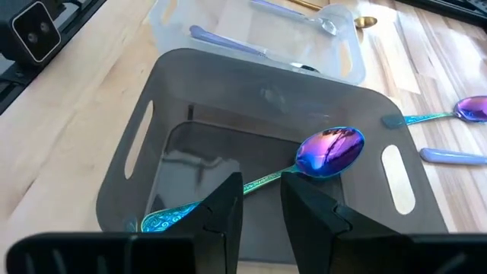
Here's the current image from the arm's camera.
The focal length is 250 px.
Question: To make the centring error on the dark tray at (152,130) worse, should the camera be rotated left or right?
[A] right
[B] left
Answer: A

Question: Is the dark tray at (152,130) neither right of the centre nor in the exact middle of the photo?
[A] no
[B] yes
Answer: B

Question: Measuring sideways from the iridescent purple-blue spoon at (328,151), which edge of the frame, left or right, could a ruler reach in the shortest distance?
[A] left
[B] right
Answer: B

